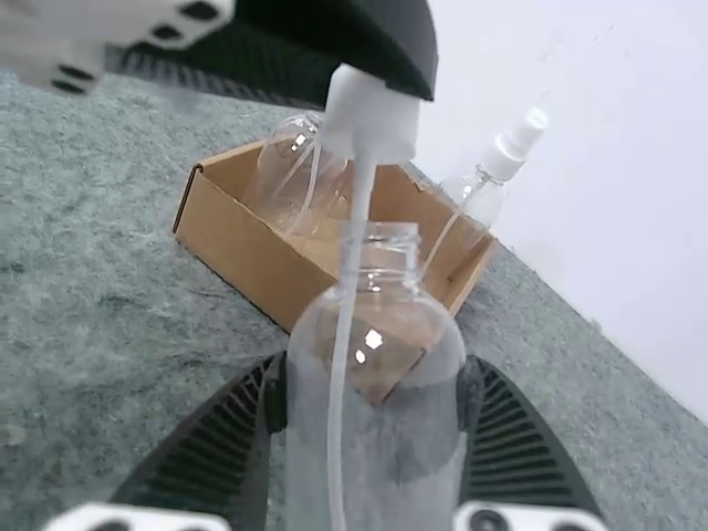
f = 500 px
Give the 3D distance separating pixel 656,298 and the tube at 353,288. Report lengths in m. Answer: Roughly 0.373 m.
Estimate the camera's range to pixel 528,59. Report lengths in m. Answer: Roughly 0.414 m.
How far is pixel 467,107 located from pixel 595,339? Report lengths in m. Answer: Roughly 0.231 m.
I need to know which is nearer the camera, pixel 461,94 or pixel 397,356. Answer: Pixel 397,356.
